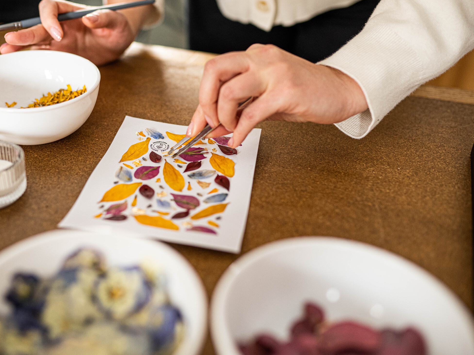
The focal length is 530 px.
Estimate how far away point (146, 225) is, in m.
0.40
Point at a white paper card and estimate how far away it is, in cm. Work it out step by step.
Pixel: (162, 199)
Edge pixels: (82, 190), (251, 192)
Span in pixels = √((251 - 82)² + (192 - 190)²) = 169 px
True span ≈ 13.5 cm
Distance = focal length × true span / span in pixels = 530 × 13.5 / 169 = 42.3 cm
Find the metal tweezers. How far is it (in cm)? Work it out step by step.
Pixel: (200, 134)
Edge pixels: (166, 155), (252, 99)
Span in pixels = √((252 - 166)² + (155 - 99)²) = 103 px
True span ≈ 9.3 cm
Distance = focal length × true span / span in pixels = 530 × 9.3 / 103 = 47.9 cm
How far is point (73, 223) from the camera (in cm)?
40.1
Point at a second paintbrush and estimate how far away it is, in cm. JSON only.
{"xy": [61, 17], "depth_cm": 57.6}
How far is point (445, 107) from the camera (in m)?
0.55
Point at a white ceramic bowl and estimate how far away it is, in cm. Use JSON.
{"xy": [24, 91], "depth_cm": 53.2}
